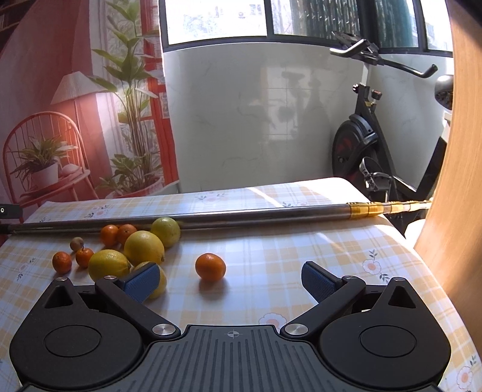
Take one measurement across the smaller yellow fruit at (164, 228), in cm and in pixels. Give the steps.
Actual size ~ 4.8 cm
Opposite edges: (156, 219), (177, 241)
Size in the image = sqrt((177 - 156)**2 + (241 - 219)**2) = 30 px
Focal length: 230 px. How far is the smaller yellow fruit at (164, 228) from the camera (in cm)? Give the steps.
Distance from the camera = focal length * actual size / size in the image = 230 * 4.8 / 30 = 36.8 cm
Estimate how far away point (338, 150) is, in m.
1.226
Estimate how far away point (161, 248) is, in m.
0.306
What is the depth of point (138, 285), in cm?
10.2
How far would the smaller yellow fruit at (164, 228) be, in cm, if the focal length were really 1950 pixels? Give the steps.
Distance from the camera = focal length * actual size / size in the image = 1950 * 4.8 / 30 = 312.0 cm
